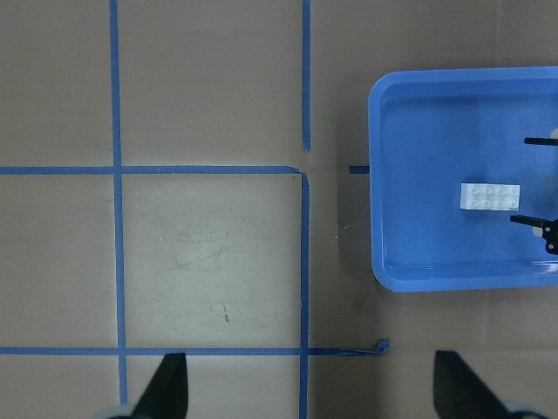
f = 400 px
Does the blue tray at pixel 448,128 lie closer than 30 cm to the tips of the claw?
no

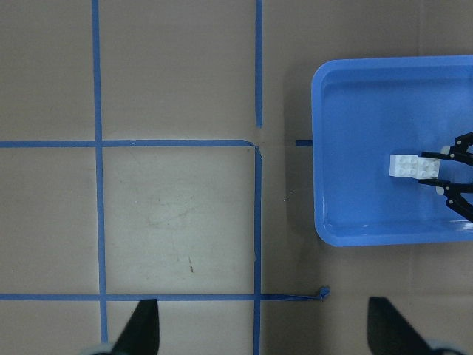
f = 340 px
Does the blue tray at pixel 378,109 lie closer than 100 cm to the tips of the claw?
yes

